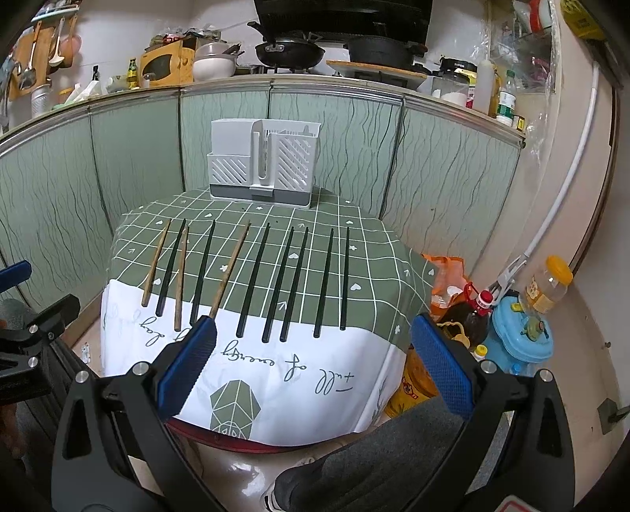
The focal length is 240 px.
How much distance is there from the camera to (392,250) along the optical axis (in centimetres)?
41.6

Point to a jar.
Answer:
(549,284)

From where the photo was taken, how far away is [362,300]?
32.1 centimetres

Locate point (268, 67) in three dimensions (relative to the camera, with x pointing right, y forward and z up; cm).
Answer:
(-21.2, 90.7, 89.0)

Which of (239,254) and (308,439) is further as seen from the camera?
(239,254)

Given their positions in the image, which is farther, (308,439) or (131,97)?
(131,97)

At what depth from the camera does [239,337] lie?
0.254 meters

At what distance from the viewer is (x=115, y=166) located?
619 millimetres

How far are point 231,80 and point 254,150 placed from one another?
52.4 cm

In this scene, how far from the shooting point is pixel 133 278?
0.971ft

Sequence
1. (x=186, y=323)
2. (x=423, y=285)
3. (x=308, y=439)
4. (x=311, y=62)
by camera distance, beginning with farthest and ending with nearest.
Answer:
(x=311, y=62) → (x=423, y=285) → (x=186, y=323) → (x=308, y=439)

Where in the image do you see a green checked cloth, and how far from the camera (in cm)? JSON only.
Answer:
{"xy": [377, 252], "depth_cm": 41.7}

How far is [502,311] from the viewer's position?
582mm

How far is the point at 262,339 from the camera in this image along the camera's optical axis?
25.6 cm

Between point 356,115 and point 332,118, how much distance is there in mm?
80

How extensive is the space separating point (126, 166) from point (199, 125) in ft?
1.138

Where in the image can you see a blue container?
(519,335)

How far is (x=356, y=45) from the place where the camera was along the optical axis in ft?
2.375

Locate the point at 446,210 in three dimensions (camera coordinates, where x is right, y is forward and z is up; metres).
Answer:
(0.462, 0.738, 0.142)

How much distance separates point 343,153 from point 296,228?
1.442ft
